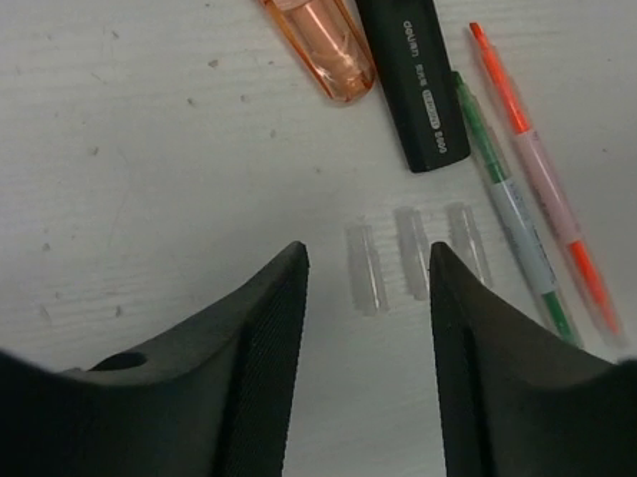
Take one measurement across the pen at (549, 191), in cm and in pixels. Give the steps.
Actual size ≈ 13.9 cm
Edge pixels: (474, 23), (612, 333)
Apparent size = sqrt((612 - 474)^2 + (333 - 23)^2) = 339 px
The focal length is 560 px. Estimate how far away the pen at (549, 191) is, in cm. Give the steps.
Distance = focal length * actual size / apparent size = 560 * 13.9 / 339 = 23.0 cm
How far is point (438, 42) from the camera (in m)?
0.198
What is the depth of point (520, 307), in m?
0.223
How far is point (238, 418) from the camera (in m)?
0.087
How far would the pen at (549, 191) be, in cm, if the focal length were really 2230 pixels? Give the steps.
Distance = focal length * actual size / apparent size = 2230 * 13.9 / 339 = 91.4 cm
